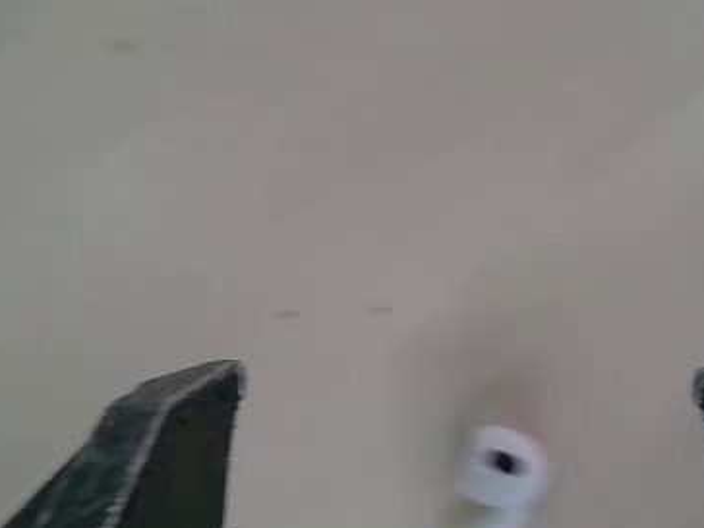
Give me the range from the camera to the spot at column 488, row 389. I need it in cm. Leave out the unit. 12.8
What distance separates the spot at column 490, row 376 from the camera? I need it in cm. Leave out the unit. 12.9
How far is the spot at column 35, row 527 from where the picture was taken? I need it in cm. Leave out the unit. 6.5
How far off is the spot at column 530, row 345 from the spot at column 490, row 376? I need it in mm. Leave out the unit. 9
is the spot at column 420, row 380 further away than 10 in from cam no
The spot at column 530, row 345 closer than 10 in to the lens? yes
